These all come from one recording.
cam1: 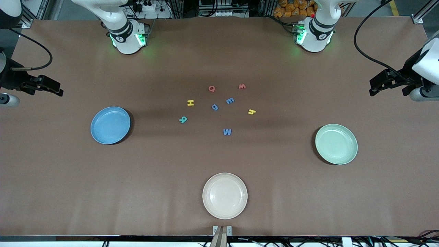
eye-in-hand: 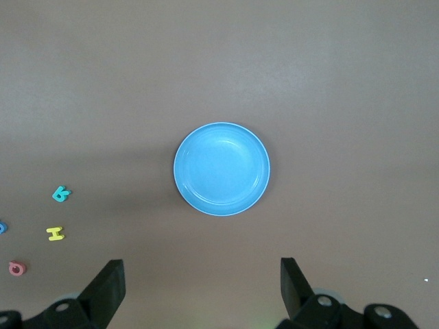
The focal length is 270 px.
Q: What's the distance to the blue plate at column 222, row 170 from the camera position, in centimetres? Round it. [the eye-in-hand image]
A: 56 centimeters
